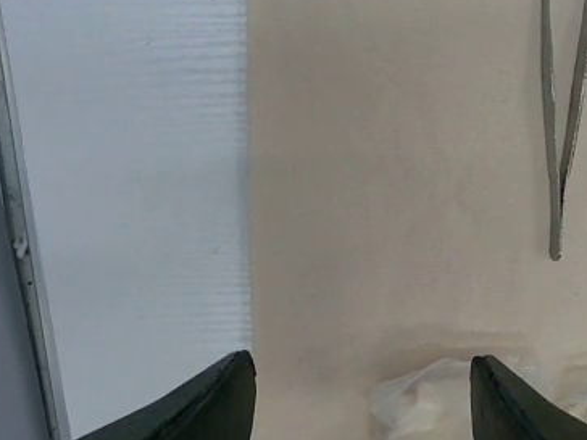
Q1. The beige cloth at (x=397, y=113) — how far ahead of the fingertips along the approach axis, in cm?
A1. Roughly 14.2 cm.

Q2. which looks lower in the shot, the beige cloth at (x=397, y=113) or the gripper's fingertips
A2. The gripper's fingertips.

